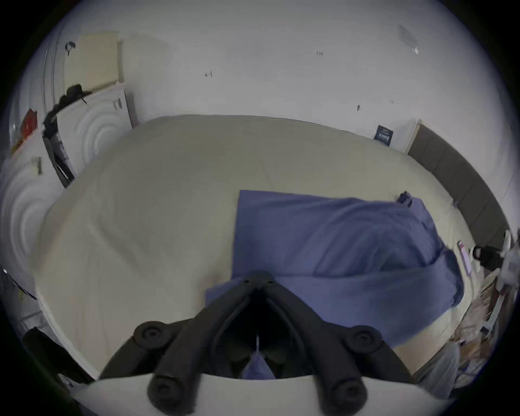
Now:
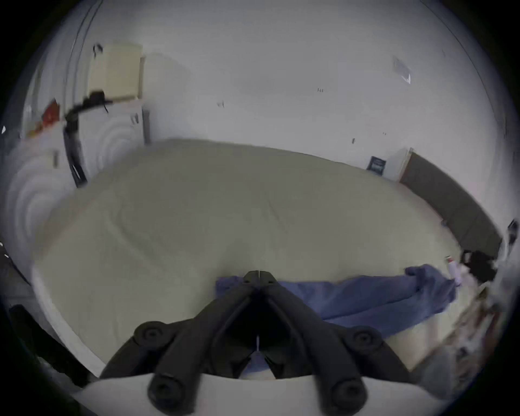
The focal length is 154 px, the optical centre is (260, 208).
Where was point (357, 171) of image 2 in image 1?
[363, 141]
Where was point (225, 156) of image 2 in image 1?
[214, 129]
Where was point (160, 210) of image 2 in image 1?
[138, 201]
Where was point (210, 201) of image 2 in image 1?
[192, 183]
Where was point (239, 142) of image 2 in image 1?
[232, 112]
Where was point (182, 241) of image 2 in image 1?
[159, 237]
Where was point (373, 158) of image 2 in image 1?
[380, 127]
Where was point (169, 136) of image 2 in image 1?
[157, 116]
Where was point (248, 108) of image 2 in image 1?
[239, 76]
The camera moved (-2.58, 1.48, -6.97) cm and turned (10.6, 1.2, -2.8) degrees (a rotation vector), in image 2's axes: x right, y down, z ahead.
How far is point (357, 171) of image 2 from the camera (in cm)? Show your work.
Match in image 1: (363, 141)
Lens distortion: too large to triangulate
Depth by eye ~ 88.3 cm
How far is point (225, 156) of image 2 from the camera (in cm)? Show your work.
Match in image 1: (214, 129)
Lens distortion: too large to triangulate
Depth by eye ~ 71.4 cm
